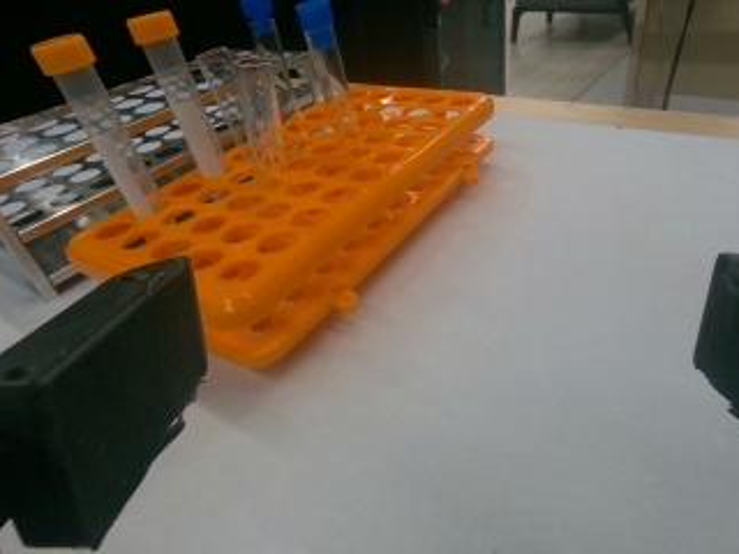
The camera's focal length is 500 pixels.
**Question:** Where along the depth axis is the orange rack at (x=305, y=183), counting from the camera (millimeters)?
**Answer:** 268 mm

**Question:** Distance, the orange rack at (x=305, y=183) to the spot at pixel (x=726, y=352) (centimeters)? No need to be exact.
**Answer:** 22 cm

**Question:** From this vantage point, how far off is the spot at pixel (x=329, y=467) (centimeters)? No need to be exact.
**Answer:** 18 cm

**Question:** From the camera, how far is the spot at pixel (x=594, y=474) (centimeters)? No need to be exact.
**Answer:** 16 cm

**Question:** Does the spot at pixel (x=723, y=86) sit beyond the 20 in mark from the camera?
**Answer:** yes

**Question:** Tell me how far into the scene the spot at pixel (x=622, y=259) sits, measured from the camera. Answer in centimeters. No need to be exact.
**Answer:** 25 cm

